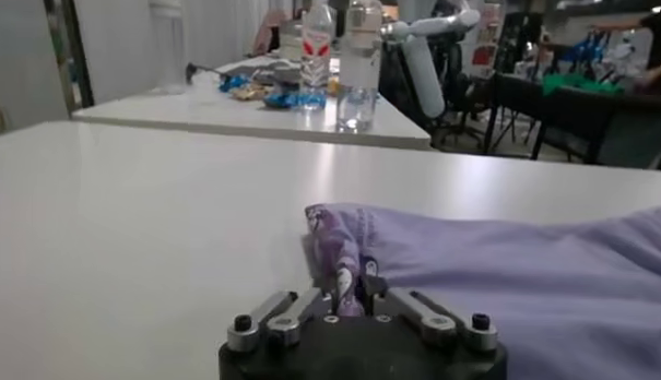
1. Which is closer: the T-shirt at [503, 285], point [163, 121]? Reply in plain English.
Of the T-shirt at [503, 285] and point [163, 121], the lower depth value goes to the T-shirt at [503, 285].
2. depth from camera for point [340, 150]
Answer in inches. Reply in plain English.
Point [340, 150] appears at a camera distance of 19.6 in.
3. How far are point [340, 150] and point [93, 50] from each other in inches? Reply in plain English.
The actual distance between point [340, 150] and point [93, 50] is close to 72.1 in.
4. does point [113, 16] exceed 100 in in distance from the camera
(yes/no)
No.
5. Where along the depth axis is point [214, 244], counting from the camera in inches? Reply in plain English.
Point [214, 244] appears at a camera distance of 10.2 in.
6. Please determine how far apart point [75, 60] and the T-shirt at [503, 285] are. Answer in inches. Reply in plain English.
Point [75, 60] and the T-shirt at [503, 285] are 78.4 in apart.
7. quick q: point [358, 179] farther from cam than point [75, 60]? (yes/no)
No.
8. how far away is point [93, 50] from the camera in this shot
Answer in inches. Reply in plain English.
In this image, the depth of point [93, 50] is roughly 69.1 in.
